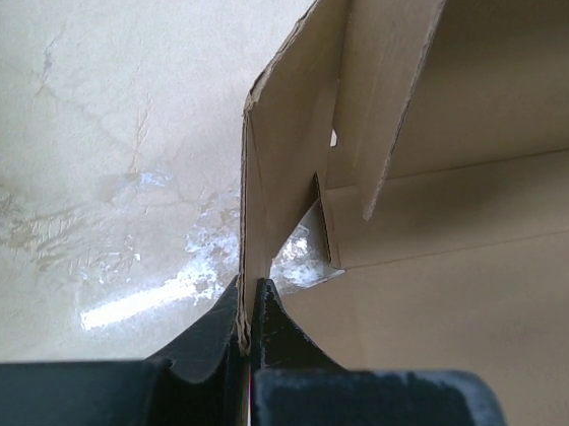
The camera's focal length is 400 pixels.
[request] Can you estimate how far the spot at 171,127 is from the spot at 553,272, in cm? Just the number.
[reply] 28.6
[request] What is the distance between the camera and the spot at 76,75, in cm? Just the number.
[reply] 30.6
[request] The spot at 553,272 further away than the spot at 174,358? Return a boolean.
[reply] True
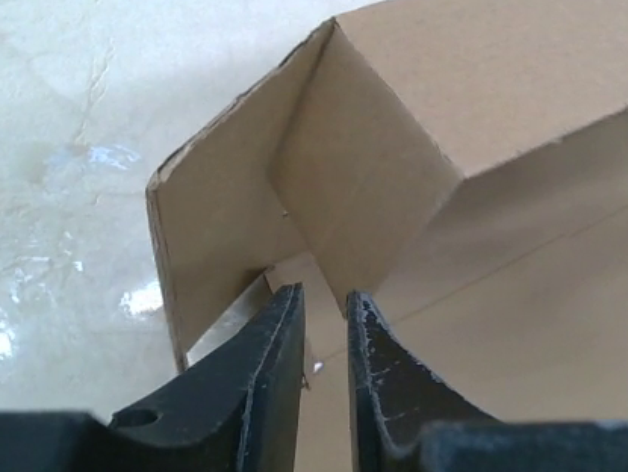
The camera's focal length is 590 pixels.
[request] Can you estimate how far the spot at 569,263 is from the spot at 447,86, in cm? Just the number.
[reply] 26.7
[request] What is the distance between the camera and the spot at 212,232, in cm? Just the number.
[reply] 20.5
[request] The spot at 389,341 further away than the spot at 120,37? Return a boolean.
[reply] False
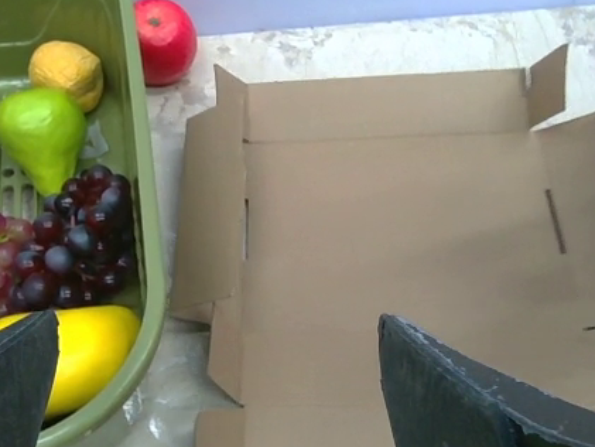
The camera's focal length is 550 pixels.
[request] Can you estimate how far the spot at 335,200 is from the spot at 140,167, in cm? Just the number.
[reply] 22.7
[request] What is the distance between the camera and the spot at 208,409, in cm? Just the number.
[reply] 39.2
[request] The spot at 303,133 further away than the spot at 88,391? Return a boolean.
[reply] True
